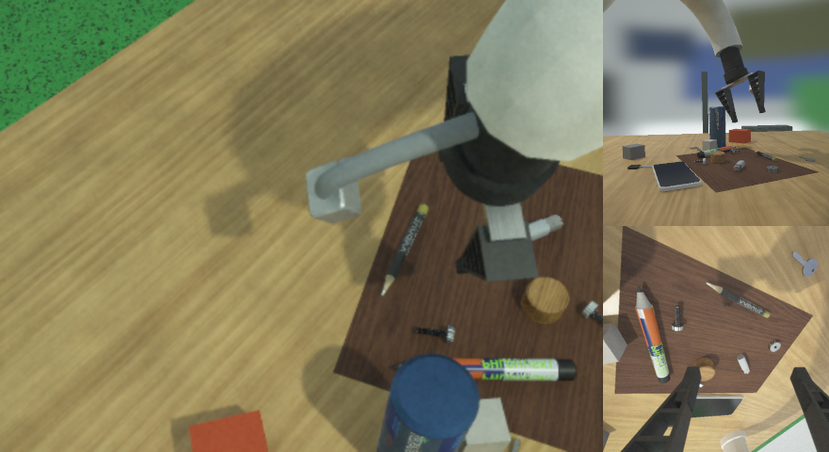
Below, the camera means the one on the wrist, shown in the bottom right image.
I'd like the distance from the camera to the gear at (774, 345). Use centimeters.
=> Looks like 24.0 cm.
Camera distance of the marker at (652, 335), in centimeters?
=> The depth is 17.8 cm.
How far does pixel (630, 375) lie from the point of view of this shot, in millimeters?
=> Estimated at 227 mm.
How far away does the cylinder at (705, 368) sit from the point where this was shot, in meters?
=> Estimated at 0.217 m.
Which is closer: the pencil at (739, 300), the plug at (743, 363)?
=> The closer one is the pencil.
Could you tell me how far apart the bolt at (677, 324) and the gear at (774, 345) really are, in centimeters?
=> roughly 17.2 cm
